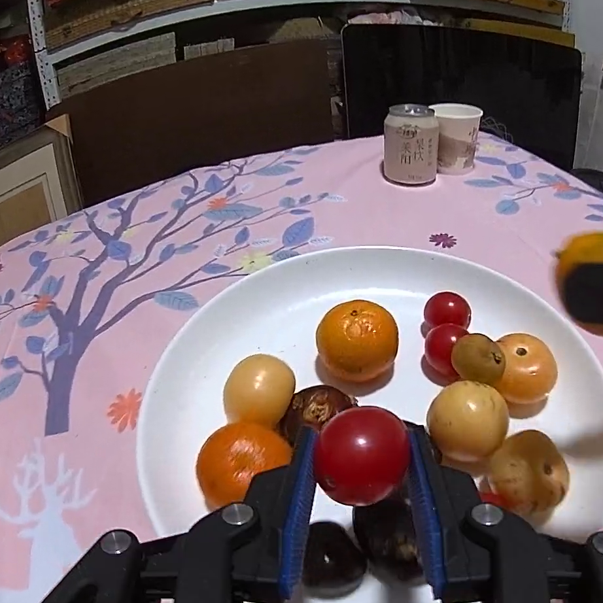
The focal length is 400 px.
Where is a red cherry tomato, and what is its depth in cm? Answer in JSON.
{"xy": [361, 464], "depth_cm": 10.3}
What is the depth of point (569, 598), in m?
0.063
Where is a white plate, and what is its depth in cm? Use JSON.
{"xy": [236, 315], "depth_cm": 25.3}
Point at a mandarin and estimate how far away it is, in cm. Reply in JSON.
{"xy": [244, 465], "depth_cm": 15.8}
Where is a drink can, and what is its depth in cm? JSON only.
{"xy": [411, 143], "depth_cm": 41.7}
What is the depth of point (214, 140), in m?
1.080
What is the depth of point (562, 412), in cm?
21.3
